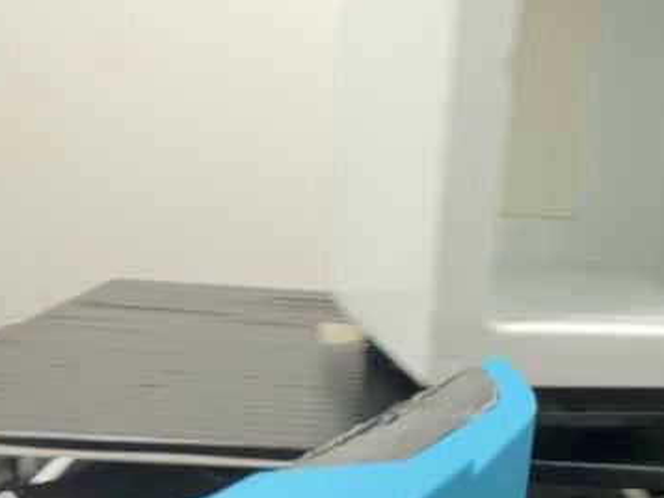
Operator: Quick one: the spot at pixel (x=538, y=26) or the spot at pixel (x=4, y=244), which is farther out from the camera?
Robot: spot at pixel (x=4, y=244)
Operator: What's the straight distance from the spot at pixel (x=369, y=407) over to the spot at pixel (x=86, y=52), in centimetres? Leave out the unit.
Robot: 75.4
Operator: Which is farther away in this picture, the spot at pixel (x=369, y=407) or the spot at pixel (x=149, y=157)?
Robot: spot at pixel (x=149, y=157)
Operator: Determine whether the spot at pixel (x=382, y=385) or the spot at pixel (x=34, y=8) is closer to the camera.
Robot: spot at pixel (x=382, y=385)
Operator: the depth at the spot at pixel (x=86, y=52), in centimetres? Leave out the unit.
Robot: 112.5
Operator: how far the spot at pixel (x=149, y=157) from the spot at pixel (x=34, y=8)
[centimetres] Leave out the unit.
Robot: 23.2
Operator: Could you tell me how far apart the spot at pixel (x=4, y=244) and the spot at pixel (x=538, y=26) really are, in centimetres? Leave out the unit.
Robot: 79.0
